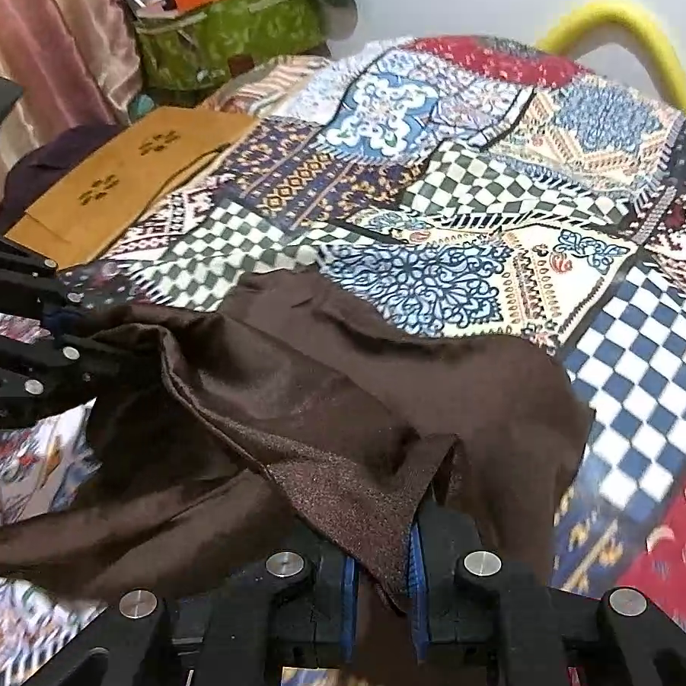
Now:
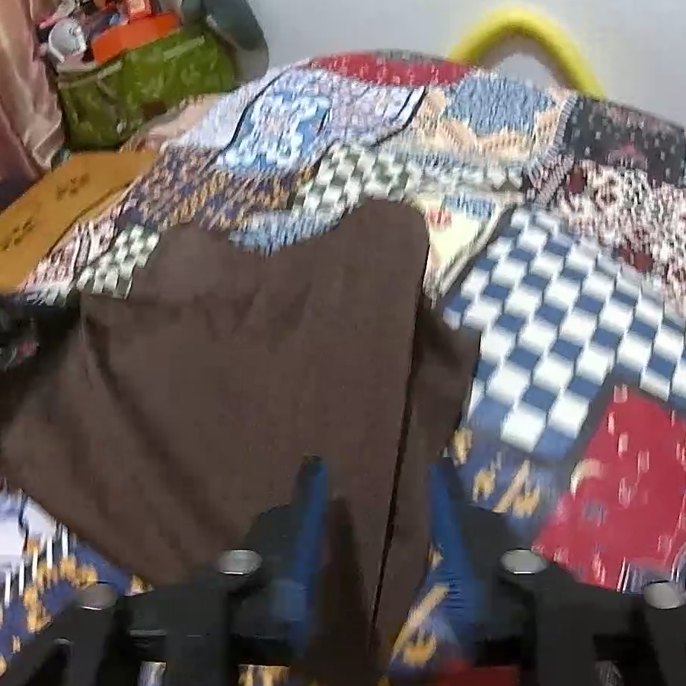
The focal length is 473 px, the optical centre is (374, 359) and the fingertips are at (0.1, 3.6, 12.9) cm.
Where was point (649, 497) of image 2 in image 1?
out of view
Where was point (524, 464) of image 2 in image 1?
[614, 521]
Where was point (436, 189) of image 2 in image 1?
[551, 216]
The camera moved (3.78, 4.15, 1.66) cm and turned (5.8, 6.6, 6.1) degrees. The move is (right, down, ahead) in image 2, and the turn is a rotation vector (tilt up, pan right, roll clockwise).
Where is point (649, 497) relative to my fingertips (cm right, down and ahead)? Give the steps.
Match in image 1: out of view, so can't triangulate
Depth by eye ≈ 15.5 cm
Right of the camera ≈ 10.6 cm
Down from the camera ≈ 5.3 cm
Offset = (right, down, depth) - fingertips = (10.6, 5.3, 15.5) - (0.1, 3.6, 12.9) = (10.5, 1.7, 2.6) cm
Between the fingers? no
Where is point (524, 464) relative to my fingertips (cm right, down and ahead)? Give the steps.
Match in image 1: (614, 521)
Lens distortion: too large to triangulate
Depth by eye ≈ 17.4 cm
Right of the camera ≈ 5.8 cm
Down from the camera ≈ 4.1 cm
Offset = (right, down, depth) - fingertips = (5.8, 4.1, 17.4) - (0.1, 3.6, 12.9) = (5.7, 0.5, 4.5) cm
Between the fingers? no
